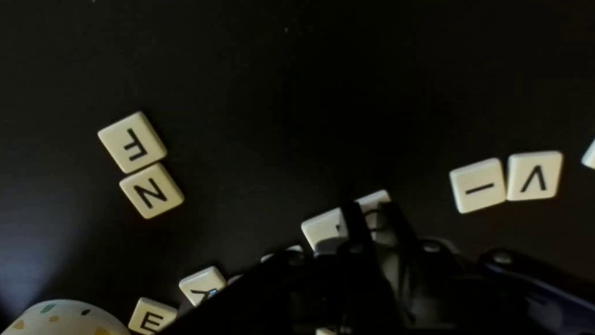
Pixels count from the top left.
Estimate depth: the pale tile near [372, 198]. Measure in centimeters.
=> 17.3cm
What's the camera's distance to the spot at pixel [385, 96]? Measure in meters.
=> 0.157m
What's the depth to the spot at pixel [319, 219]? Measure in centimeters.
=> 17.7cm
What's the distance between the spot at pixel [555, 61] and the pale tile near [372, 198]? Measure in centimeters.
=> 8.1cm
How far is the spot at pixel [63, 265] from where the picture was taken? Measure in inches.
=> 7.4in
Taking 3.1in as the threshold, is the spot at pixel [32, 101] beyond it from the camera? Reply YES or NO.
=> YES
